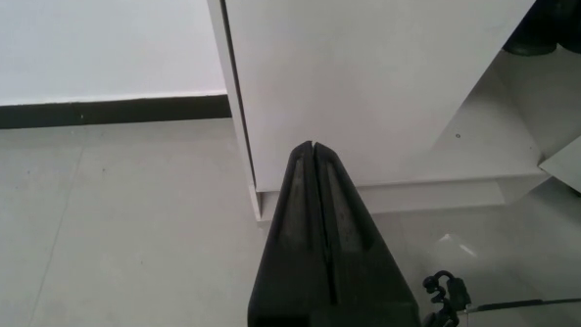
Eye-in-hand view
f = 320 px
The camera is separated from the slippers at x=537, y=40 by 34 cm.
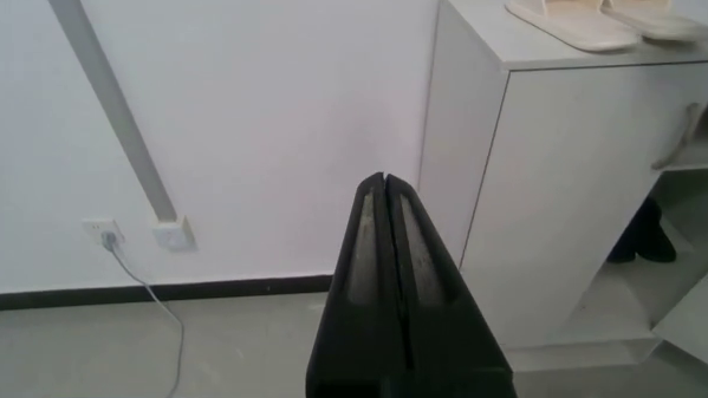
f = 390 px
The camera is separated from the floor at x=213, y=352 by 84 cm.
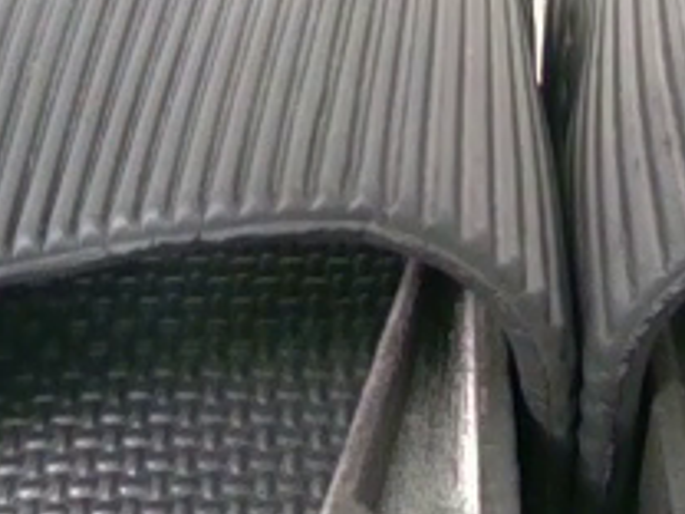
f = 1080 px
The camera is separated from the spot at x=182, y=344 by 11 cm.
